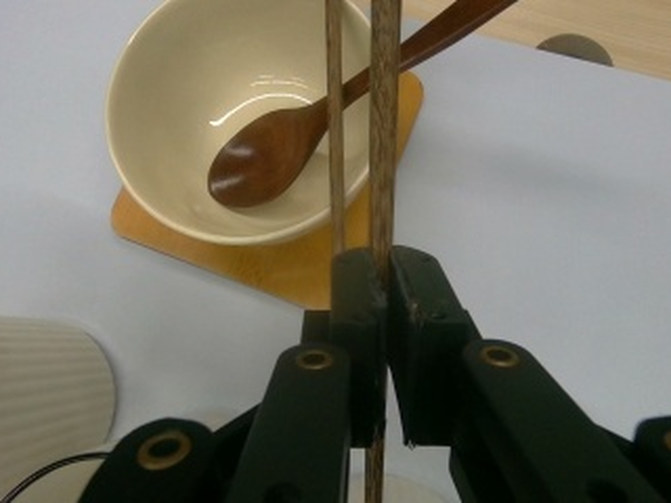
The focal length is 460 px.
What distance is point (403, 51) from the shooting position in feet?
0.558

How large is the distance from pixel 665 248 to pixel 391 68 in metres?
0.215

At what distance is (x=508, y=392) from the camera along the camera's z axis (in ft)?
0.206

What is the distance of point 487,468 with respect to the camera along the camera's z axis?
0.213 ft

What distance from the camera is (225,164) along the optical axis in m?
0.226

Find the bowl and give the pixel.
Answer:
(166, 84)

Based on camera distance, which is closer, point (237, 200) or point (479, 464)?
point (479, 464)

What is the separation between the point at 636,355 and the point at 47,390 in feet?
0.876

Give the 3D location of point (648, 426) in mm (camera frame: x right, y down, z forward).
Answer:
(40, 23, 58)

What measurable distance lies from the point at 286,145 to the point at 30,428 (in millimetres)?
156

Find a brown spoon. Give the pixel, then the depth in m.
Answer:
(261, 158), 0.219 m

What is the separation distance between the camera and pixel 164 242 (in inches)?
9.70

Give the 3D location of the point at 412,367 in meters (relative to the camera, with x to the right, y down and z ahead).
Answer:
(0.013, 0.020, 0.077)

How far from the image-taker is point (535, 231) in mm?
233

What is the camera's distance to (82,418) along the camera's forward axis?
0.682 feet

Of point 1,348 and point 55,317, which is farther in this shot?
point 55,317

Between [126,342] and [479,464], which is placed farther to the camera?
[126,342]

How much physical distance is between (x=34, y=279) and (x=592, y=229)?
301 millimetres

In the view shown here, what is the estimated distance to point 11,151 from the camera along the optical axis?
0.270 m
